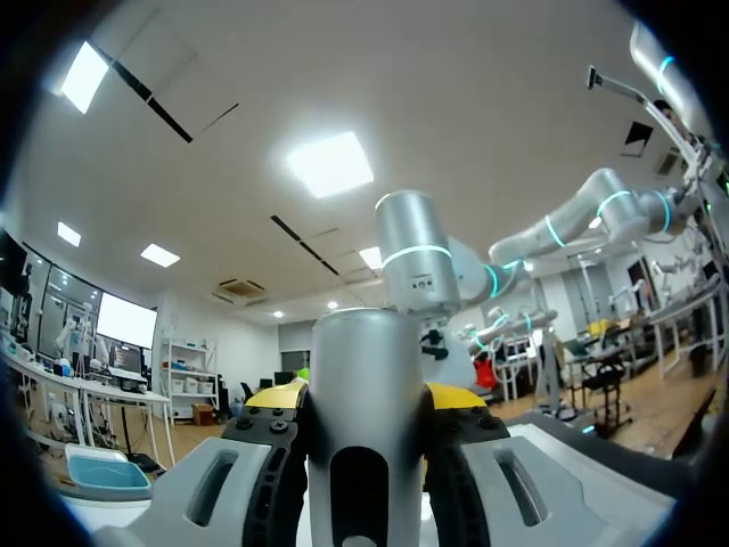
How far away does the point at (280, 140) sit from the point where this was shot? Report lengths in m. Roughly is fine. about 1.6 meters
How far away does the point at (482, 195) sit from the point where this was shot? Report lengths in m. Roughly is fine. about 2.4 meters
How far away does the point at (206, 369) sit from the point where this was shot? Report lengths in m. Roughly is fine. about 3.9 meters
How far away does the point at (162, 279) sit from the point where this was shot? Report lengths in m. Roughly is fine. about 3.3 meters
